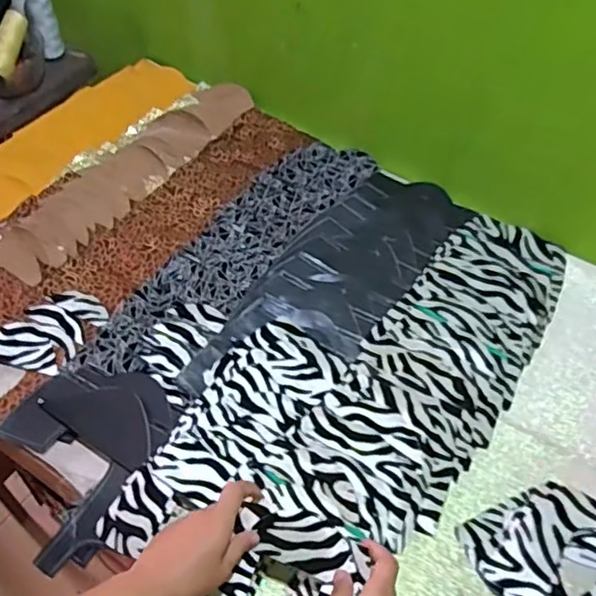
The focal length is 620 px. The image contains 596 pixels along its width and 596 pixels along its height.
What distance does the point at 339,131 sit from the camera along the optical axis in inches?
36.84

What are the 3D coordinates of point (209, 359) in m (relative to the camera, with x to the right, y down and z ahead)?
(-0.098, 0.070, 0.673)

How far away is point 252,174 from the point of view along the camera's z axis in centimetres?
90.1

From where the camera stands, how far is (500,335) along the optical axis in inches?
29.44

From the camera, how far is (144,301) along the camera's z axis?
28.73 inches

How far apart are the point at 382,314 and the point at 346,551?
295 millimetres

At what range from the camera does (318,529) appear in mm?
536

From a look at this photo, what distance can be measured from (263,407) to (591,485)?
0.33 metres

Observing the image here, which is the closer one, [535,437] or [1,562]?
[535,437]

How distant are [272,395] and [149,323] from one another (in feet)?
0.56

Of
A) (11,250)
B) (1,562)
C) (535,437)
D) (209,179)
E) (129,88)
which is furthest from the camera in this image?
(1,562)

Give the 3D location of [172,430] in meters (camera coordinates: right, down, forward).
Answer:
(-0.129, 0.138, 0.618)

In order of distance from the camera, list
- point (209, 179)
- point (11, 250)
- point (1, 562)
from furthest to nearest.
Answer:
point (1, 562) > point (209, 179) > point (11, 250)

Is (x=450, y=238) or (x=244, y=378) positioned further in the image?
(x=450, y=238)

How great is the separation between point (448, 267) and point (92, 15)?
756 millimetres

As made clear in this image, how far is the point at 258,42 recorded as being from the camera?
2.989 feet

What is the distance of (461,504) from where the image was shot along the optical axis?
619 millimetres

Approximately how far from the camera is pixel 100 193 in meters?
0.84

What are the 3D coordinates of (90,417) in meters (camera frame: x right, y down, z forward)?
(-0.221, 0.128, 0.632)

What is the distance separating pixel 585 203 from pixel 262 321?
1.399ft

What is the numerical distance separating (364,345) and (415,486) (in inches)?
6.54

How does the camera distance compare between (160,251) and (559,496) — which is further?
(160,251)

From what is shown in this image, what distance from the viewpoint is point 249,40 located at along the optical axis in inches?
36.18
